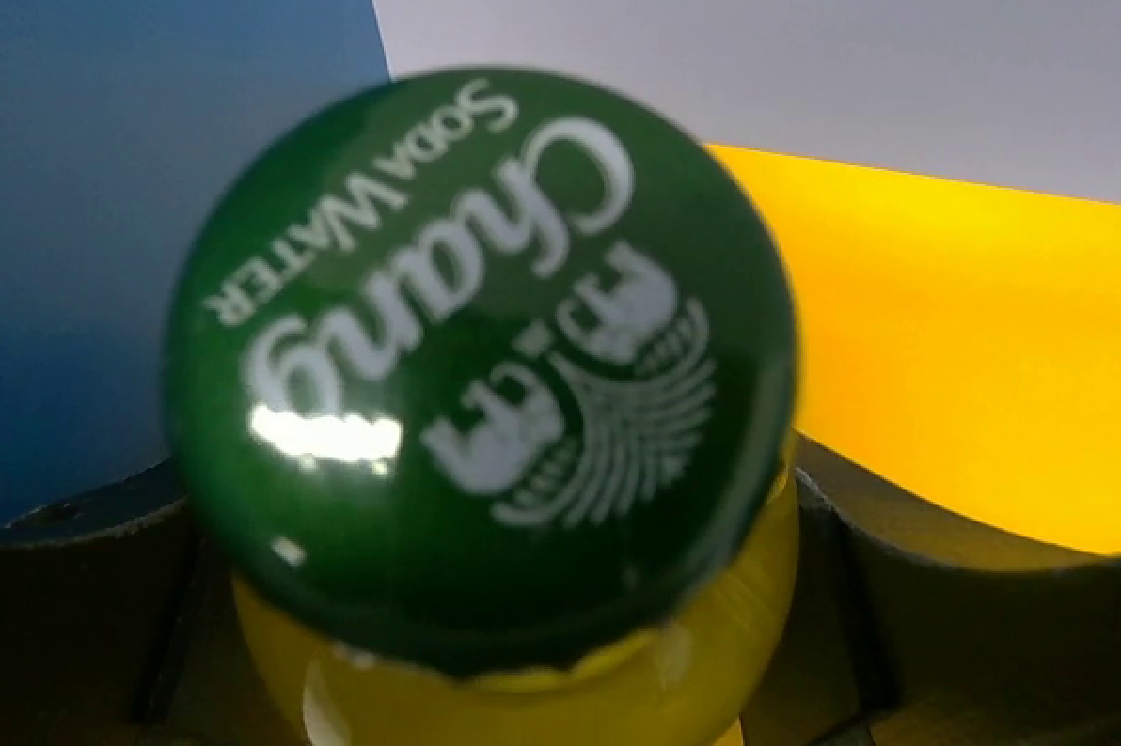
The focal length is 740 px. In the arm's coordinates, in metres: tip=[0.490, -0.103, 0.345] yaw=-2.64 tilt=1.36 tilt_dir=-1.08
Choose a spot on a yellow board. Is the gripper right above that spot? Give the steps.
Yellow board: at (988, 324)
Going straight down, the gripper lands at: (526, 453)
Error right in the image ≈ 0.135 m
Error up in the image ≈ 0.042 m
Image right, in the arm's axes = (cos(yaw), sin(yaw)) = (cos(-2.64), sin(-2.64)) = (-0.877, -0.481)
Image up, in the arm's axes = (-sin(yaw), cos(yaw)) = (0.481, -0.877)
Move = error right · image right + error up · image up = 0.135 · (-0.877, -0.481) + 0.042 · (0.481, -0.877) = (-0.098, -0.102) m
Goal = tip + move = (0.490, -0.103) + (-0.098, -0.102) = (0.392, -0.205) m
Distance to move = √((-0.098)² + (-0.102)²) = 0.141 m
Lined up (within 0.02 m)? 0.141 ≥ 0.02, so no
